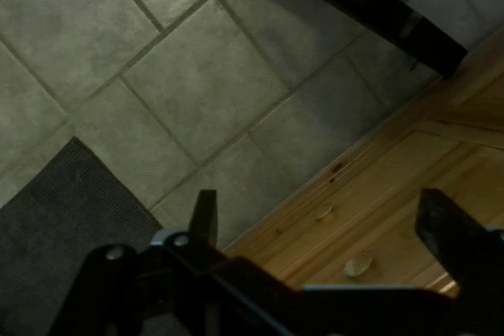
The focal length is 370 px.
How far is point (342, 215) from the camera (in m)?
0.678
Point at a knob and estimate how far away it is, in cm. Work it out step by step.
Pixel: (357, 264)
Opposite edges: (346, 275), (369, 254)
Apparent size = sqrt((369 - 346)**2 + (275 - 254)**2) = 31 px
Actual size ~ 4.4 cm
Distance = focal length * actual size / apparent size = 370 * 4.4 / 31 = 52.5 cm
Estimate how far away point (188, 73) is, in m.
0.977
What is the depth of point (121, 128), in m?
1.005
